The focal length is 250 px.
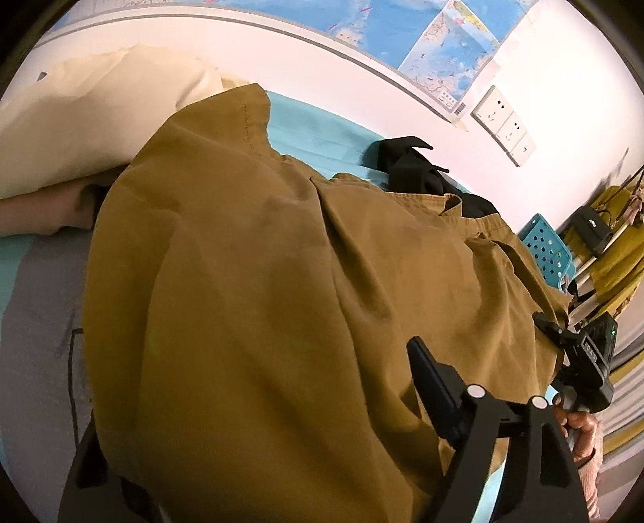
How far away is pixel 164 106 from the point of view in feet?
0.334

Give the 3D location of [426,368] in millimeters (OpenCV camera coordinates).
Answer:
(39, 35, 83)

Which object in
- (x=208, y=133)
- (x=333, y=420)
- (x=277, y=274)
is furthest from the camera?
(x=208, y=133)

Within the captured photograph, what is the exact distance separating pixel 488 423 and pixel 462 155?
51.2 cm

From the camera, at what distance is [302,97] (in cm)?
28.4

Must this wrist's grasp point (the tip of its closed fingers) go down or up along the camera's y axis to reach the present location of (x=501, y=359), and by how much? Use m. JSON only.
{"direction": "down", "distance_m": 0.028}

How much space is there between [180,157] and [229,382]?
0.327 feet

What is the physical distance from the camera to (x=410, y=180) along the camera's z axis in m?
0.268

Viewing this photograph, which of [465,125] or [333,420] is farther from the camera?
[465,125]

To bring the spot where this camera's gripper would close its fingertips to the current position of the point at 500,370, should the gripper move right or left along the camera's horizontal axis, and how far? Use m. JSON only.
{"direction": "right", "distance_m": 0.130}

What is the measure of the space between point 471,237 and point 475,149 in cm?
27.3

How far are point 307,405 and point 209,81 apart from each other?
22.7 cm

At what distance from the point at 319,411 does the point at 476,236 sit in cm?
32.2

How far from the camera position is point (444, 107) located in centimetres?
31.5

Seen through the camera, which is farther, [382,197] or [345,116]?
[345,116]

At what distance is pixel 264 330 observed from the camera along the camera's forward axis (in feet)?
0.230

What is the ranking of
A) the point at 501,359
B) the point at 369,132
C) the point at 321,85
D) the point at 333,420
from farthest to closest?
the point at 369,132 > the point at 321,85 > the point at 501,359 > the point at 333,420

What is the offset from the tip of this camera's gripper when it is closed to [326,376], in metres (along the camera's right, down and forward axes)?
(0.001, -0.007, -0.066)

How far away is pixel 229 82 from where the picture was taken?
16.8cm

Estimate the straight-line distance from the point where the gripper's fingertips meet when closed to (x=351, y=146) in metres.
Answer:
0.318

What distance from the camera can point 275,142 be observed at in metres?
0.279

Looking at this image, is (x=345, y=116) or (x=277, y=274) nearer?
(x=277, y=274)

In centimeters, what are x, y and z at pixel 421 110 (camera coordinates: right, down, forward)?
(16.5, -27.4, 32.2)

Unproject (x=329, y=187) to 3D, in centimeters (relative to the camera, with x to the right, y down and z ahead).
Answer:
(0.5, -5.8, 15.7)

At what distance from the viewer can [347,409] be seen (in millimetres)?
60

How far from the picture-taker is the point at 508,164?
0.428 m
